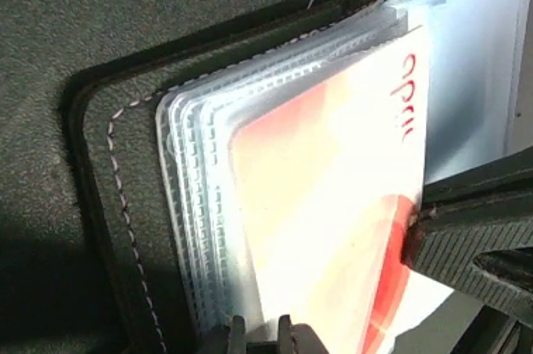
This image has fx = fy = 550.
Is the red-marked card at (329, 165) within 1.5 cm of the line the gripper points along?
no

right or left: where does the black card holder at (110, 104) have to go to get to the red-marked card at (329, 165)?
right

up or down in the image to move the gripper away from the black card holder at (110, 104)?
down

